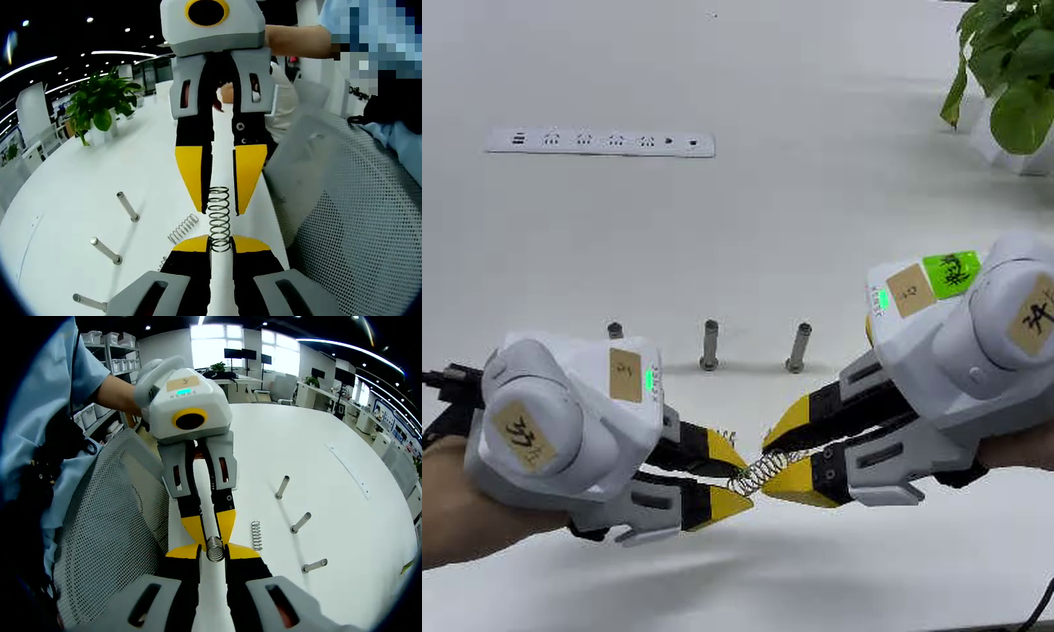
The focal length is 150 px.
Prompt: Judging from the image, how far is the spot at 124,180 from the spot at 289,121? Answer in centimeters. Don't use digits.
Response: eighty-eight centimetres

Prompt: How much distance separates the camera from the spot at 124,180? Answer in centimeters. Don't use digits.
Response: thirty-two centimetres

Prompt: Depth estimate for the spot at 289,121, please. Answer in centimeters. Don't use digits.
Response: eighty-one centimetres

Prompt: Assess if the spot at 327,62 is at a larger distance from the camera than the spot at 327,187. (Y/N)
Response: Y

